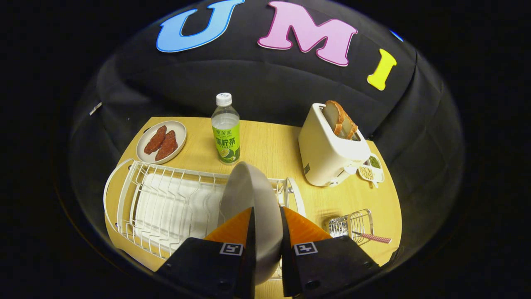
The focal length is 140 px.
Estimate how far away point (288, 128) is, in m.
0.485
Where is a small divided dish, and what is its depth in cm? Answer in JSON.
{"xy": [371, 168], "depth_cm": 38.3}
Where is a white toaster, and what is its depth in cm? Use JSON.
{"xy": [330, 151], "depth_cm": 25.3}
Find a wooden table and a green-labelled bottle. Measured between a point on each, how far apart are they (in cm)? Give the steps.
Wooden table: at (274, 145), depth ~ 42.0 cm
Green-labelled bottle: at (226, 128), depth ~ 25.2 cm
Offset in the image plane ~ 10.2 cm
Depth offset = 42.0 - 25.2 = 16.8 cm
Straight-line distance = sqrt(offset in the image plane**2 + depth offset**2) = sqrt(10.2**2 + 16.8**2) = 19.7 cm
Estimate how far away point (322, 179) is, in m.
0.307
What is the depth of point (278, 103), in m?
0.498
